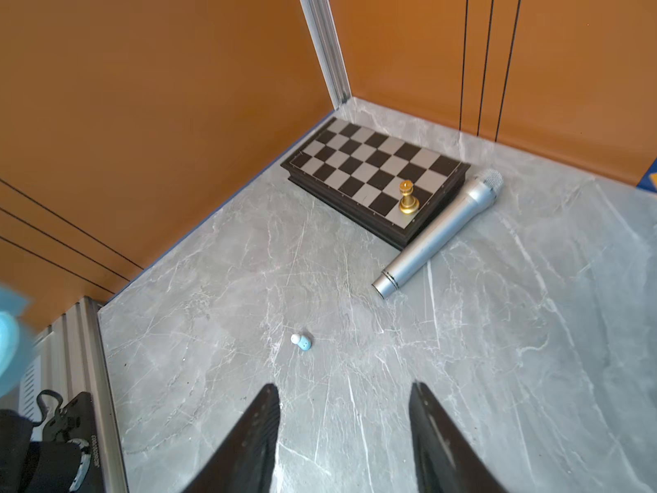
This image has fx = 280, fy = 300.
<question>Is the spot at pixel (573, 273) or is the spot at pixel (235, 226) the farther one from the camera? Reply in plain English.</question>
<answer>Comparing how far the spot at pixel (573, 273) and the spot at pixel (235, 226) are from the camera, the farther is the spot at pixel (235, 226).</answer>
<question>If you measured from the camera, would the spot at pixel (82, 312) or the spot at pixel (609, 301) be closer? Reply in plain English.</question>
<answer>Between the spot at pixel (82, 312) and the spot at pixel (609, 301), the lens is nearest to the spot at pixel (609, 301).</answer>
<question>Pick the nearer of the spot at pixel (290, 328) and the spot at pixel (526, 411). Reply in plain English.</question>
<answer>Of the two, the spot at pixel (290, 328) and the spot at pixel (526, 411), the one nearest the camera is the spot at pixel (526, 411).</answer>
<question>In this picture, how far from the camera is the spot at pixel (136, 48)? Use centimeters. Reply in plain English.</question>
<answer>Looking through the camera, the spot at pixel (136, 48) is about 45.9 centimeters away.</answer>
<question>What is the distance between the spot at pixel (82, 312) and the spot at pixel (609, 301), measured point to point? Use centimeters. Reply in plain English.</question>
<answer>The spot at pixel (82, 312) and the spot at pixel (609, 301) sit about 84.4 centimeters from each other.</answer>
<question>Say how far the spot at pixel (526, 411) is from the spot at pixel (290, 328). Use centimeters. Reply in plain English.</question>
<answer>Going straight from the spot at pixel (526, 411) to the spot at pixel (290, 328) covers 28.9 centimeters.</answer>
